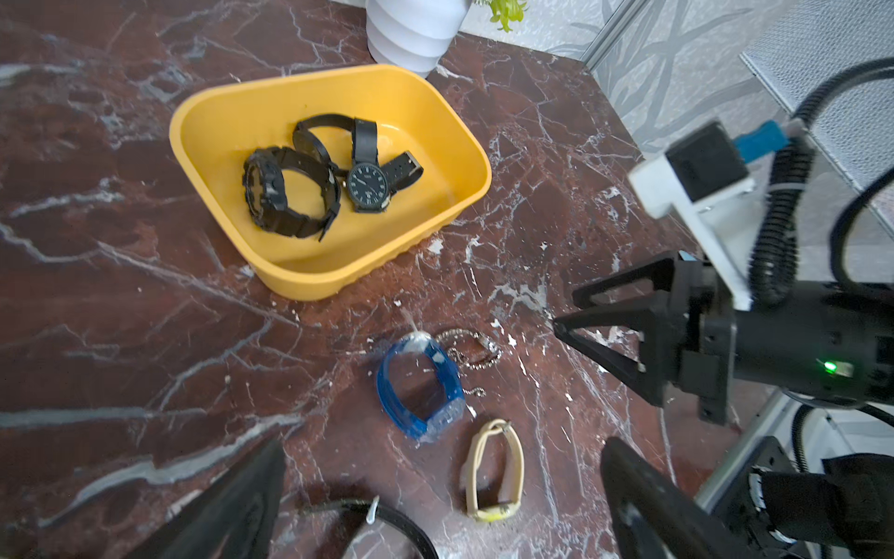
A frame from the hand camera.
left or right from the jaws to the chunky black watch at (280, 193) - left
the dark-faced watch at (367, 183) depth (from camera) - 29.7 cm
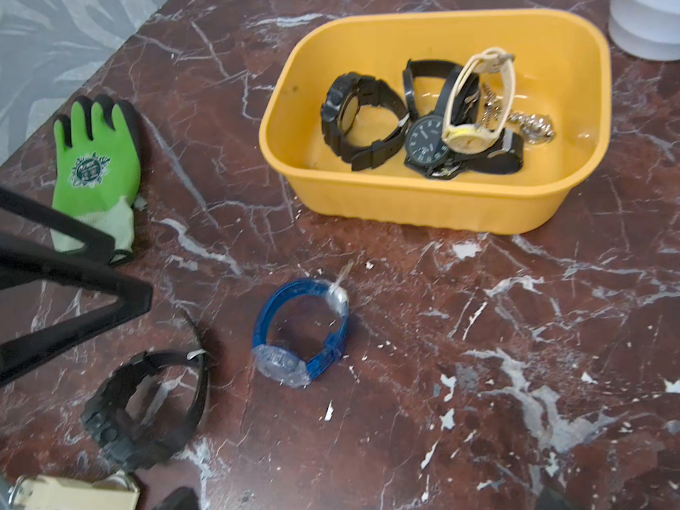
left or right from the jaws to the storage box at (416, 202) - right
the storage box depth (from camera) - 25.2 cm
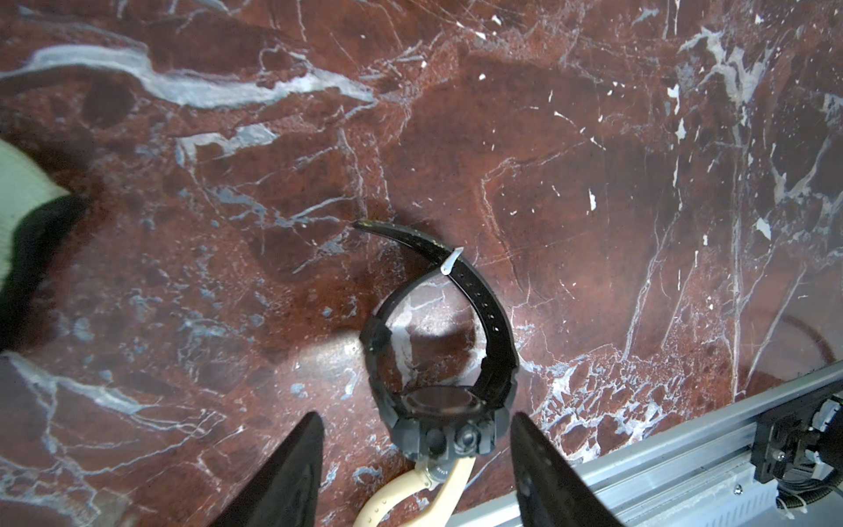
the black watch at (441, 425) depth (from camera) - 11.7 cm
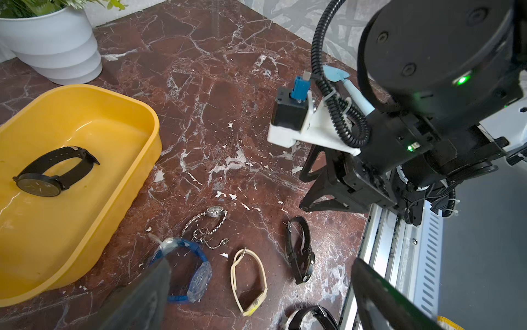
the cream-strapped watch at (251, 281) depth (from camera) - 26.0 cm
